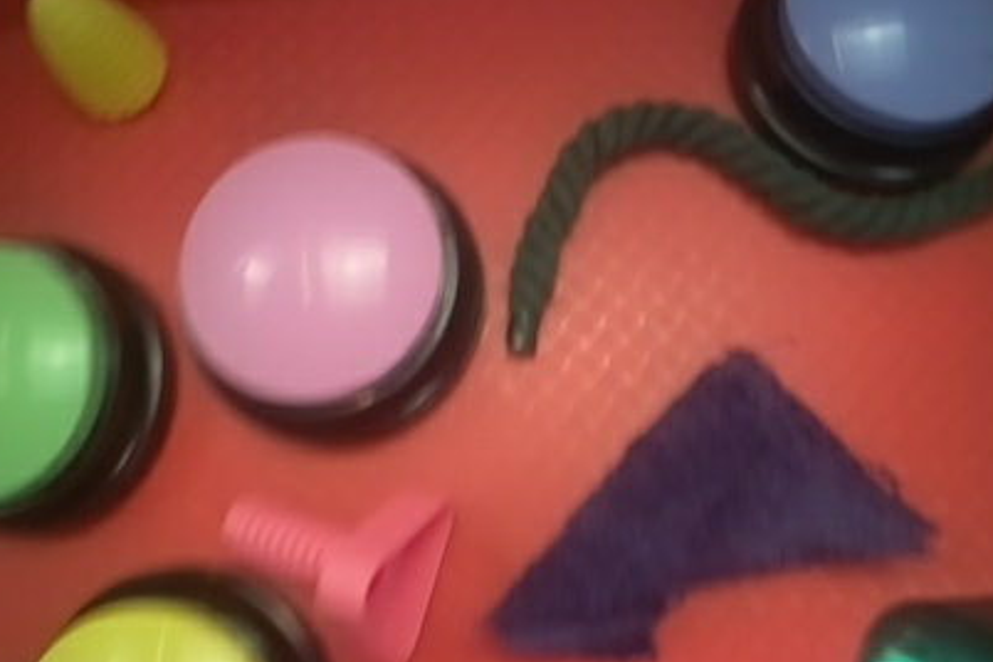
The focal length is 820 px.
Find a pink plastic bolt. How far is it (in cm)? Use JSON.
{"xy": [351, 564], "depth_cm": 19.7}
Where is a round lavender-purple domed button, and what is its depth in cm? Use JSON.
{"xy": [902, 8], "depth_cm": 21.9}
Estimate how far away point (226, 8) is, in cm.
25.5
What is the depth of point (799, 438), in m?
0.23
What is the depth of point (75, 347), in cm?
21.5
